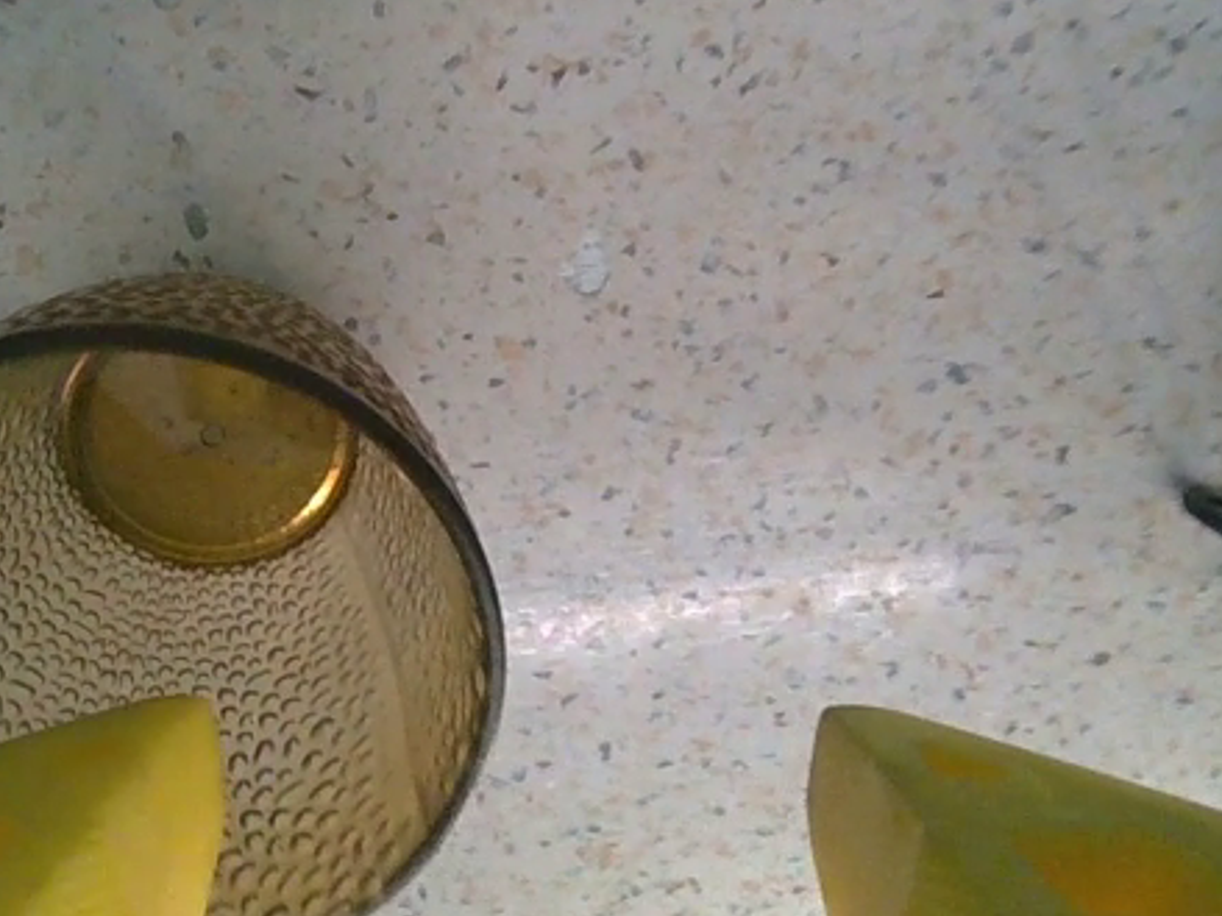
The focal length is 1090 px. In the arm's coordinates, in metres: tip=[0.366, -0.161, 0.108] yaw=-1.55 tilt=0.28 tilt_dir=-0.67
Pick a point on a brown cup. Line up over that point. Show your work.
Brown cup: pixel (109, 561)
Spot straight below the gripper: (483, 660)
Gap right in the picture ≈ -0.049 m
Gap up in the picture ≈ -0.017 m, ignoring height (the point only appears above the landing spot because of the viewpoint)
Picture right, in the arm's axes = (cos(yaw), sin(yaw)) = (cos(-1.55), sin(-1.55)) = (0.021, -1.000)
Picture up, in the arm's axes = (-sin(yaw), cos(yaw)) = (1.000, 0.021)
Move = gap right × picture right + gap up × picture up = -0.049 × (0.021, -1.000) + (-0.017) × (1.000, 0.021) = (-0.018, 0.049) m
Goal = tip + move = (0.366, -0.161) + (-0.018, 0.049) = (0.348, -0.112) m
Length of the move = √((-0.018)² + 0.049²) = 0.052 m
Lined up to begin with (within 0.02 m)? 0.052 ≥ 0.02, so no
